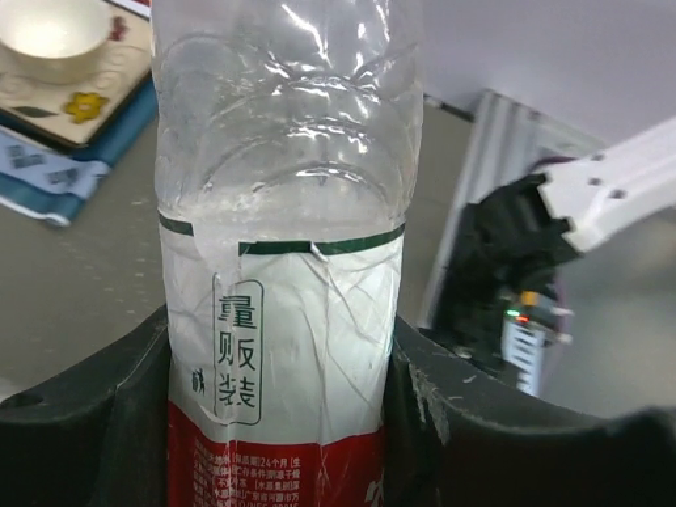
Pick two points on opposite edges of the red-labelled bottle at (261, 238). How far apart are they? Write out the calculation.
True span ≈ 4.2 cm
Edges: (160, 238), (404, 238)
Span in pixels = 404 − 160 = 244 px
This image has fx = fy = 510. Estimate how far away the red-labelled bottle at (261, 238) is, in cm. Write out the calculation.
Depth = focal length × true span / span in pixels = 510 × 4.2 / 244 = 8.8 cm
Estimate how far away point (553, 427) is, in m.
0.033
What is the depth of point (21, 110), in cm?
52.9
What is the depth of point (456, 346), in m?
0.499
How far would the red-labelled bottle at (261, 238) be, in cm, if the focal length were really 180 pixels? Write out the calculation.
Depth = focal length × true span / span in pixels = 180 × 4.2 / 244 = 3.1 cm
